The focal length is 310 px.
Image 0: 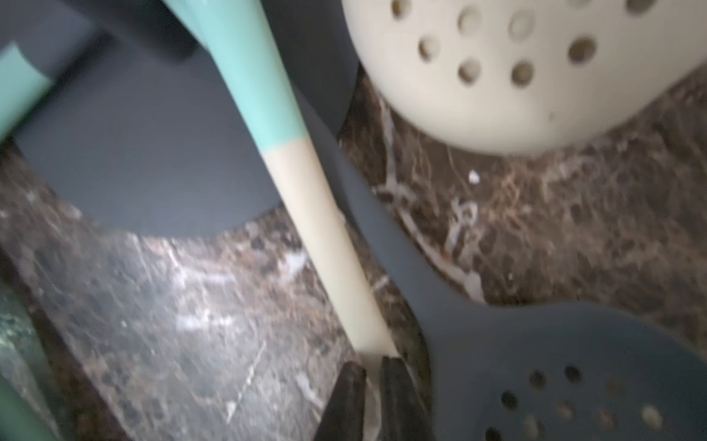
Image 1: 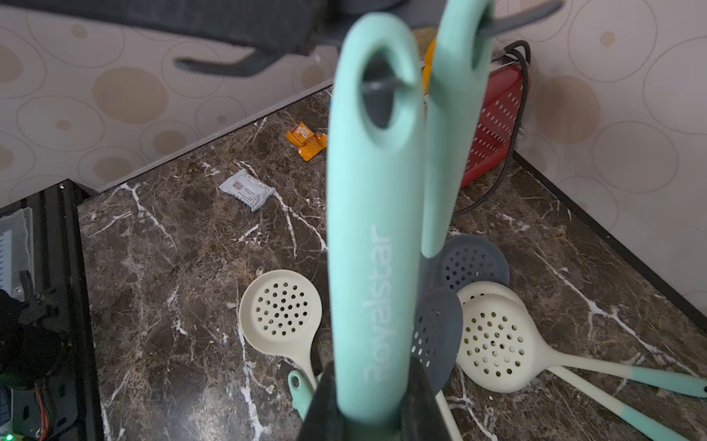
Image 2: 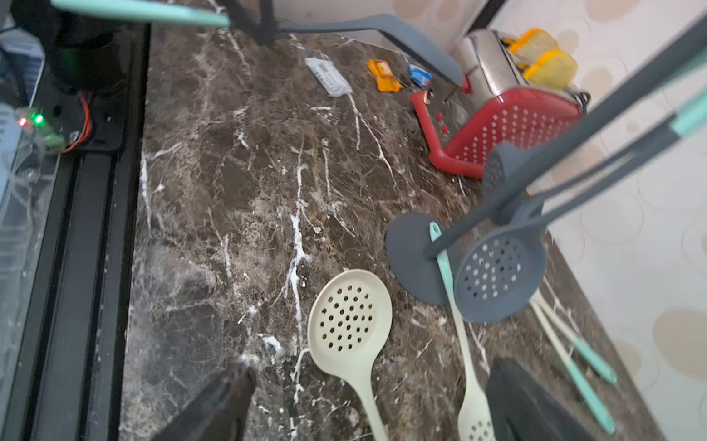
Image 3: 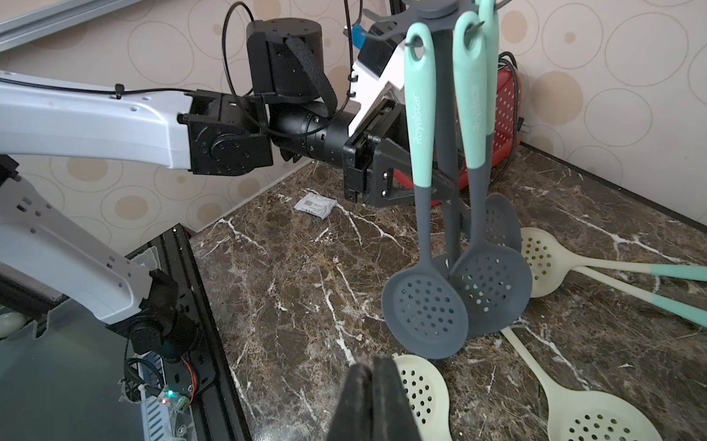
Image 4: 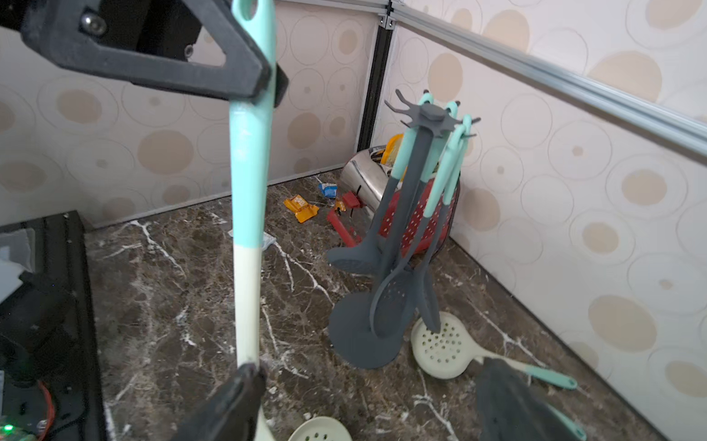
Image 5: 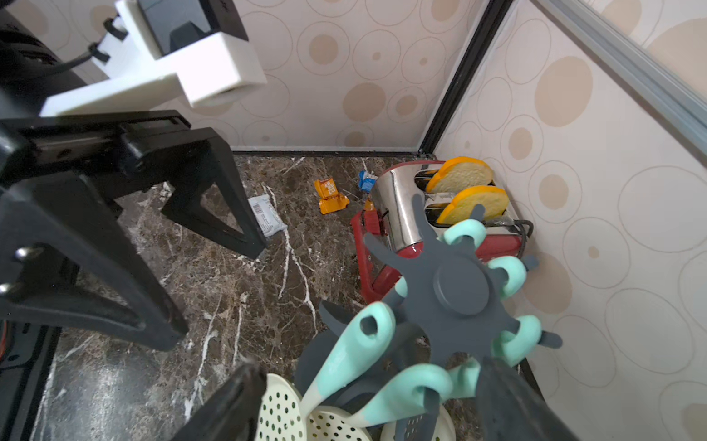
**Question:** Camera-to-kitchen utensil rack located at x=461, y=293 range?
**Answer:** 14.6 centimetres

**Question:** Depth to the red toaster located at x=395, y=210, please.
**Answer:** 46.6 centimetres

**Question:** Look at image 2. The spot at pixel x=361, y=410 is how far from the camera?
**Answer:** 32.7 centimetres

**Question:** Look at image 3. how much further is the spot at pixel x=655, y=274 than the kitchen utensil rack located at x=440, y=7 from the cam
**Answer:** 23.4 centimetres

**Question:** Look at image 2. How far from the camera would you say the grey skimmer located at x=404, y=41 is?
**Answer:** 24.0 centimetres

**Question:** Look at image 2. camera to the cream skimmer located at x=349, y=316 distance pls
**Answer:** 34.3 centimetres

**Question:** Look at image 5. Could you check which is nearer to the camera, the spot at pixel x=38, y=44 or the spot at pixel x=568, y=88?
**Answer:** the spot at pixel x=38, y=44

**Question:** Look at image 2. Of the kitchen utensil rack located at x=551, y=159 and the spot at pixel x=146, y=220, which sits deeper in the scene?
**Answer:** the spot at pixel x=146, y=220

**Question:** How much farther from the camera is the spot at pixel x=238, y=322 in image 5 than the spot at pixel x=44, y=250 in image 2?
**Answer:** 21.6 centimetres

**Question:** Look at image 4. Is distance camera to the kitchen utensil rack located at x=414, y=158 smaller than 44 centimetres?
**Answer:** yes

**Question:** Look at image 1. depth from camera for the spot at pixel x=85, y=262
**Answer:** 51.9 centimetres

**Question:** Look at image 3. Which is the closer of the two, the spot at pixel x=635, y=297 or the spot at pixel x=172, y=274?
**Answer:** the spot at pixel x=635, y=297

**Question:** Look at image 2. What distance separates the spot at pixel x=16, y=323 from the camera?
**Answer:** 25.9 centimetres

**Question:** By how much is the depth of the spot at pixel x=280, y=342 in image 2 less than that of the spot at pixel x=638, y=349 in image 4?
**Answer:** 21.7 centimetres

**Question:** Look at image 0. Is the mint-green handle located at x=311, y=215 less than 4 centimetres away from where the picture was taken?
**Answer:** no

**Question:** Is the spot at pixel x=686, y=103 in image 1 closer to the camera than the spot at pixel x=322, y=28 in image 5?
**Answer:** yes

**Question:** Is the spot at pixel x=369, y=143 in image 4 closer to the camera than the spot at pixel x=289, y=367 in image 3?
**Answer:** no

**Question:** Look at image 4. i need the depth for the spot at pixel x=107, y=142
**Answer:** 61.8 centimetres

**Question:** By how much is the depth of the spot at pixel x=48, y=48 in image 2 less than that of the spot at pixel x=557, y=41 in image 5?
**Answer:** 16.6 centimetres

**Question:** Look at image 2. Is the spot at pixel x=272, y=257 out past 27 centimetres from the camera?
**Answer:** yes

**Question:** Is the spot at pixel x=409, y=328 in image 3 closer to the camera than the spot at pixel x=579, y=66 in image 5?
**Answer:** yes

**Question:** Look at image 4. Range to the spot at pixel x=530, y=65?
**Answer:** 52.2 centimetres

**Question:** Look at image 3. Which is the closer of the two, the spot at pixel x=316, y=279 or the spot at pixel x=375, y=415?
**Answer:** the spot at pixel x=375, y=415

